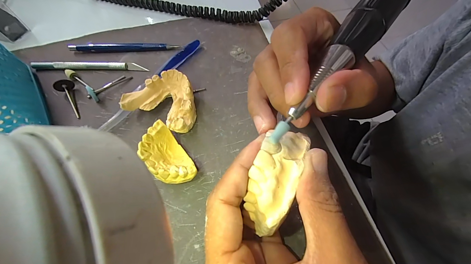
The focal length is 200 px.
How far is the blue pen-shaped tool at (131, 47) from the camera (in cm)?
24.8
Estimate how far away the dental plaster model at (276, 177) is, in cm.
10.8
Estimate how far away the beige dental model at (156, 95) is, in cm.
19.5
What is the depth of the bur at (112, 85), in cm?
21.8
